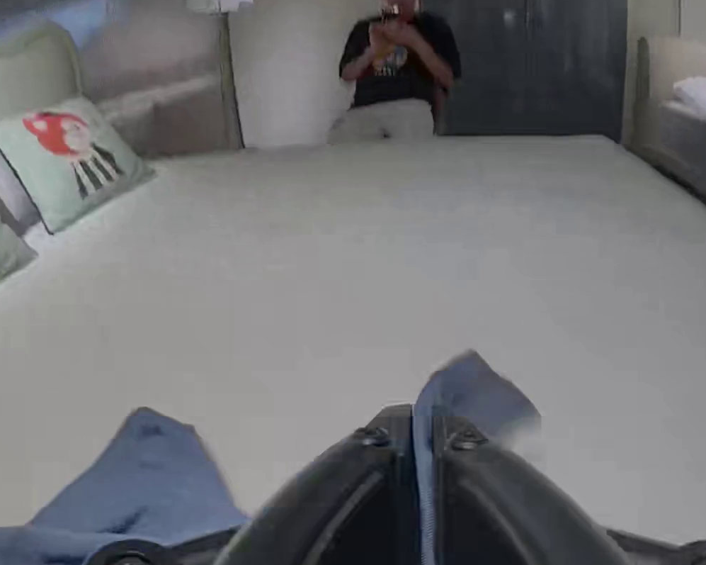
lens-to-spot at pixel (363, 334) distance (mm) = 427
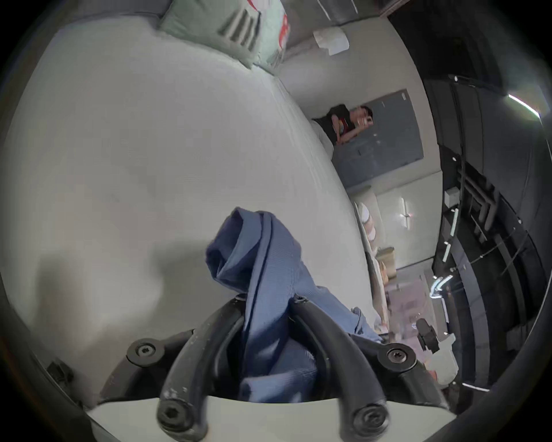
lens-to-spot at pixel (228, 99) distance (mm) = 240
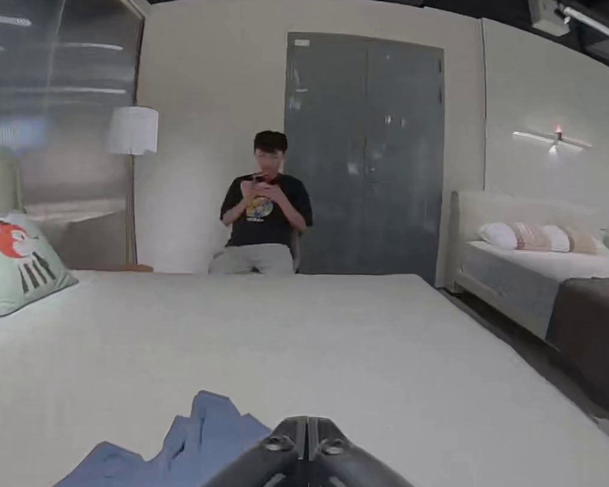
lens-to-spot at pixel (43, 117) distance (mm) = 1570
